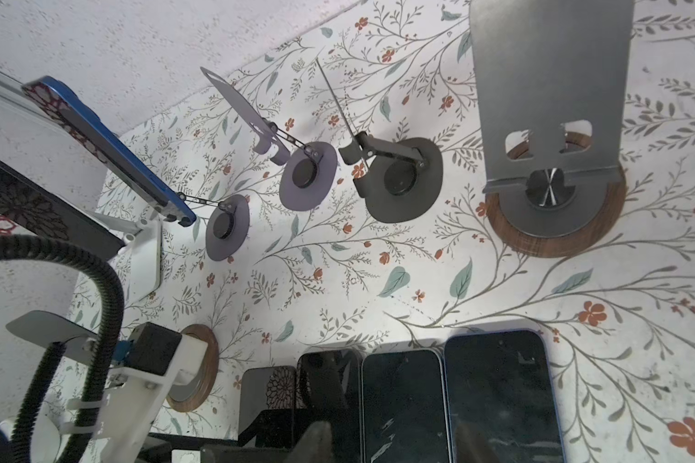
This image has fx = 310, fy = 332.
- To get my fingers lined up with the blue-edged phone at (48, 92), which way and how far do I move sideways? Answer in centimetres. Round it.
- Left 28 centimetres
- How far ahead along the tool axis is the blue-edged phone at (48, 92) from the TCP? Answer in centimetres. Round it.
- Roughly 21 centimetres
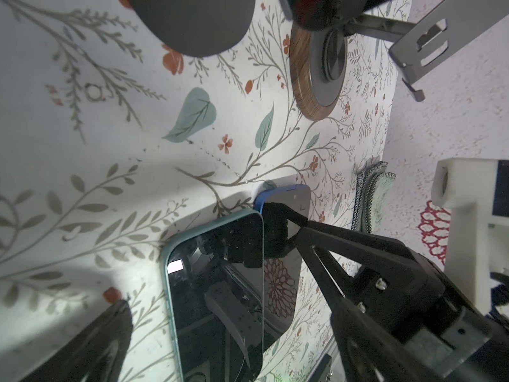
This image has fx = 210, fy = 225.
- How far ahead along the tool axis is the phone at (213, 256) from the TCP? Answer in centimetres. Round it.
- Roughly 3 centimetres
